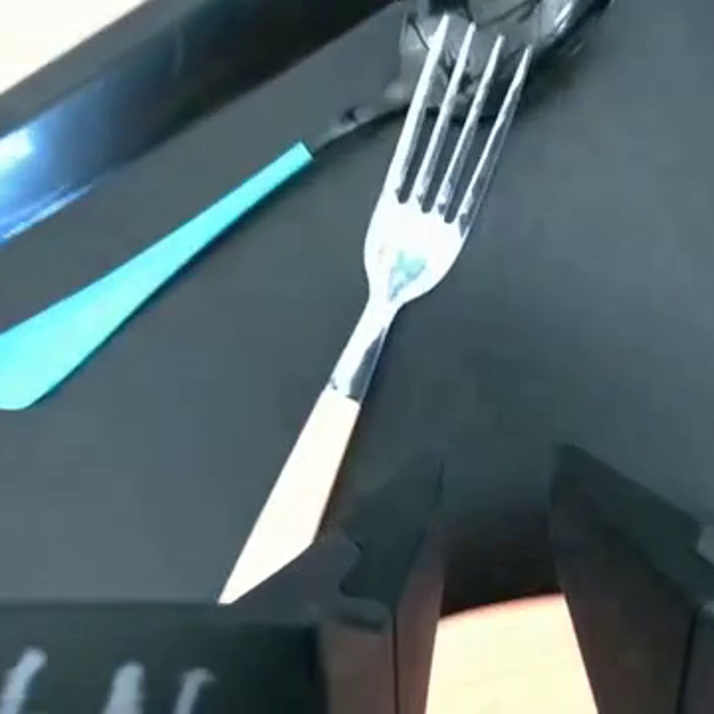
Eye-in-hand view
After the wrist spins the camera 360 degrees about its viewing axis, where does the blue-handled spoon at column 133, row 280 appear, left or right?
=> left
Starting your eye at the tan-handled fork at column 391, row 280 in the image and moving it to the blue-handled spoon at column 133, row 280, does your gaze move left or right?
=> left
